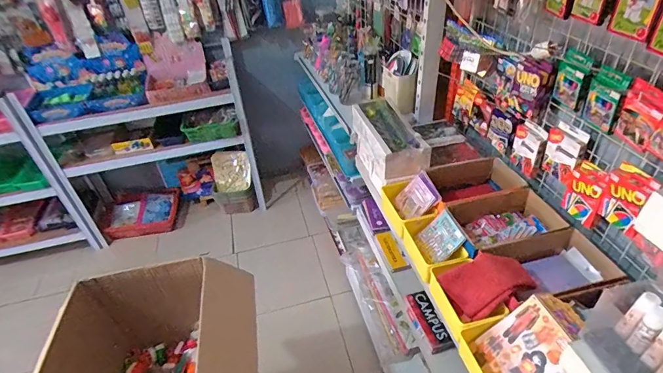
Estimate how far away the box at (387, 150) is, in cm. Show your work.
Edges: (363, 101), (406, 180)
Actual size ~ 28.8 cm
Size in pixels = sqrt((406 - 363)**2 + (180 - 101)**2) = 90 px
Focal length ~ 390 px
Depth = focal length * actual size / size in pixels = 390 * 28.8 / 90 = 124.8 cm
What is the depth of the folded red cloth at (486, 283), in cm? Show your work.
Edges: (450, 303), (519, 262)
Actual size ~ 16.7 cm
Size in pixels = sqrt((519 - 450)**2 + (303 - 262)**2) = 80 px
Depth = focal length * actual size / size in pixels = 390 * 16.7 / 80 = 81.4 cm
